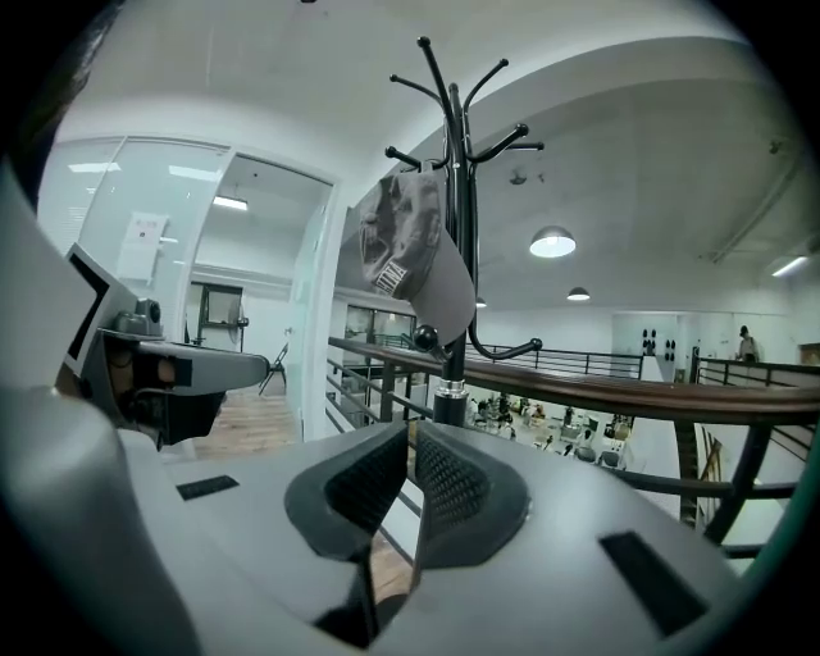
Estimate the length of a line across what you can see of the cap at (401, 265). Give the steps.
Physical span ≈ 12.5 cm
Edges: (365, 278), (455, 247)
Span in pixels = √((455 - 365)² + (278 - 247)²) = 95 px
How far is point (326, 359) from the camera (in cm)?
143.2
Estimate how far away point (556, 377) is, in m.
0.415
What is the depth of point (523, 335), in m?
5.553
